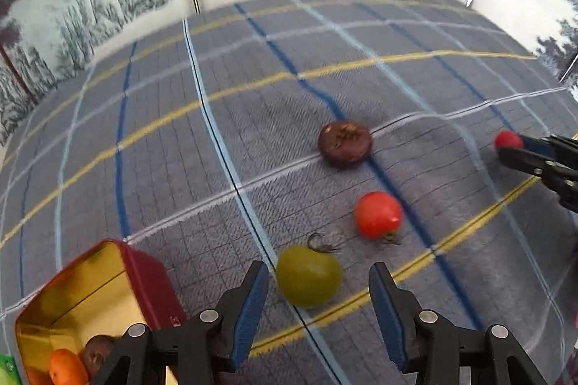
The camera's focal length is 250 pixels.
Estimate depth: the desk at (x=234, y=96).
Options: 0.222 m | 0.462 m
0.222 m
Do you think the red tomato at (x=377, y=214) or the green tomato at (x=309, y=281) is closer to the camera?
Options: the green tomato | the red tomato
the green tomato
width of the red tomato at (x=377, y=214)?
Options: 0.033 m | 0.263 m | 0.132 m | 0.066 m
0.033 m
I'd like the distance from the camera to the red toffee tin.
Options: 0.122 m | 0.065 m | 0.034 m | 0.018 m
0.122 m
